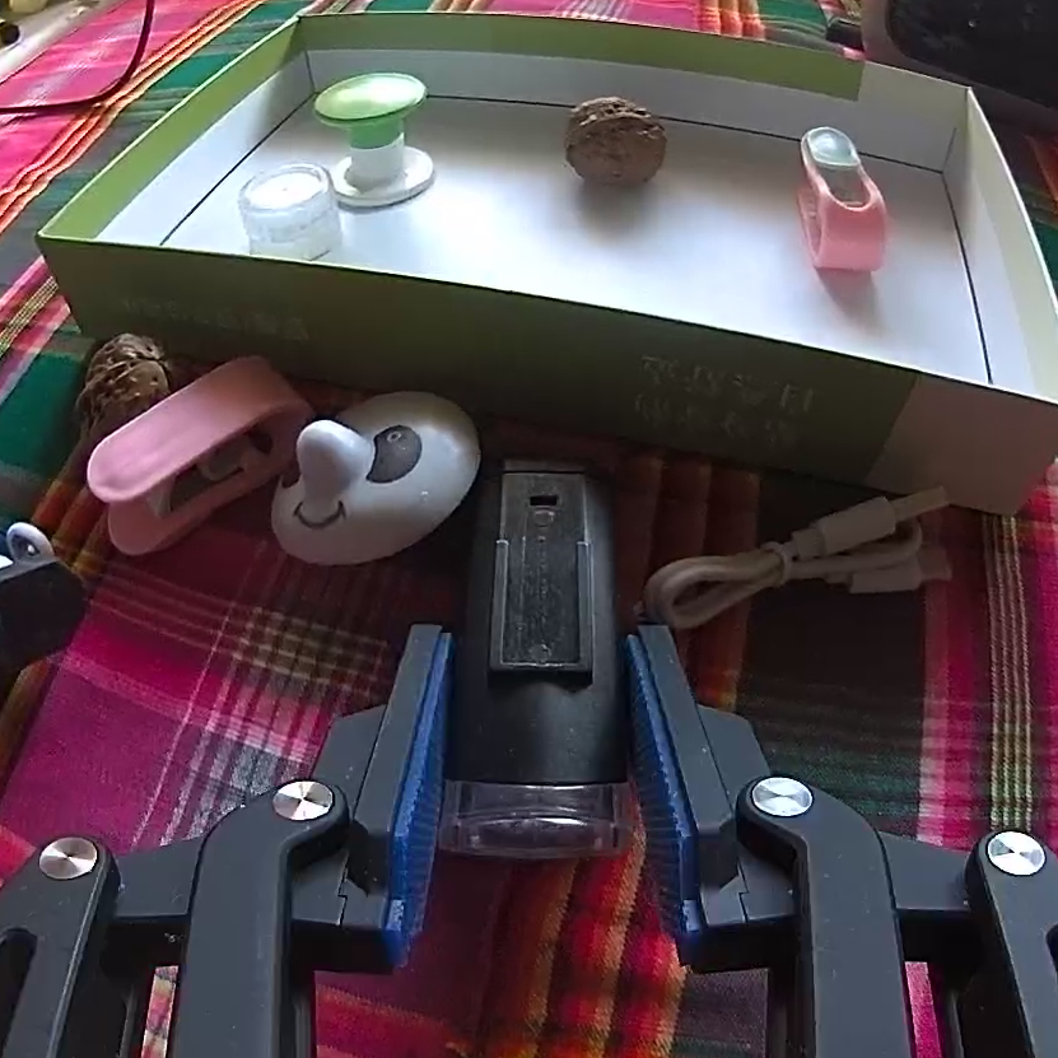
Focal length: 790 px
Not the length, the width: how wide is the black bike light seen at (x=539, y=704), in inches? 0.9 inches
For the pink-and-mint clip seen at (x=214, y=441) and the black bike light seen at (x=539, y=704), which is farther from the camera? the pink-and-mint clip
